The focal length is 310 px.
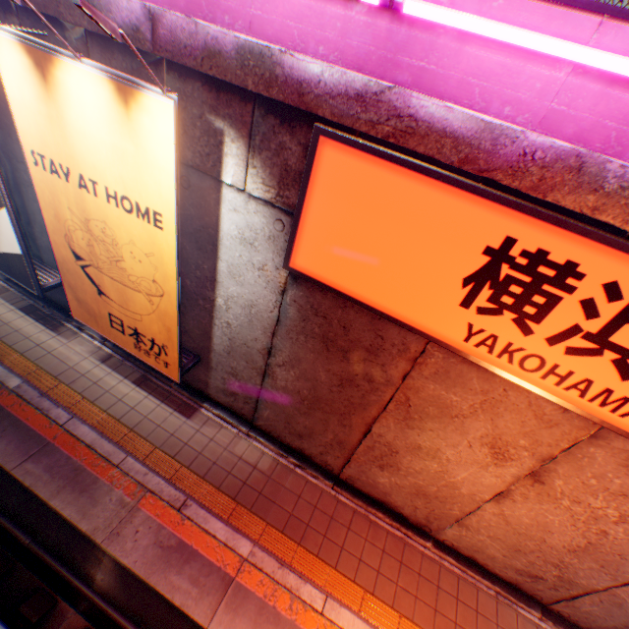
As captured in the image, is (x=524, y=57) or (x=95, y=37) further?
(x=95, y=37)

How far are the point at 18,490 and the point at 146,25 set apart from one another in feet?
24.1

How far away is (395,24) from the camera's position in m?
2.80

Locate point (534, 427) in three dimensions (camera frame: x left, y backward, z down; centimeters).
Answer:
(-266, -381, 136)

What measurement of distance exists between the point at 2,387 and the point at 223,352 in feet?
14.7

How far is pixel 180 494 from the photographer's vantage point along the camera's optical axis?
5.49 metres

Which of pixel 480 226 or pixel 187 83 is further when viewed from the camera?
pixel 187 83

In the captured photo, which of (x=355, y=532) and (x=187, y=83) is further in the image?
(x=355, y=532)

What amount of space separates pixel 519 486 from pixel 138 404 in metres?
6.88

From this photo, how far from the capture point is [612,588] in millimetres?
4551

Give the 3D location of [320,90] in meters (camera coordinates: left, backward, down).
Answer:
(-0.06, -2.84, -2.02)

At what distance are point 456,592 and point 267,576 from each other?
3289 millimetres

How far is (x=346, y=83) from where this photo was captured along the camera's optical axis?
2.72 meters

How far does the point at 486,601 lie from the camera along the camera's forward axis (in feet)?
17.8

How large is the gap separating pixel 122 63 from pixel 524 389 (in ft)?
19.9

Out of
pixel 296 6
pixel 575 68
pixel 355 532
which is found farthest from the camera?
pixel 355 532

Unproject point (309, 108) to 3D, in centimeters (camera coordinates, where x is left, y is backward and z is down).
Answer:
(5, -295, -193)

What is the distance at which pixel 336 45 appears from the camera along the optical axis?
3057 millimetres

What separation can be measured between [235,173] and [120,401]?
535 cm

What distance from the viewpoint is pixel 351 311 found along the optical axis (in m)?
4.12

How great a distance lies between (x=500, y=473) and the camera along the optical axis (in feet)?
14.4

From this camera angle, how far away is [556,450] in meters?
3.84

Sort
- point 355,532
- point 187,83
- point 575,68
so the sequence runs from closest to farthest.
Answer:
point 575,68
point 187,83
point 355,532
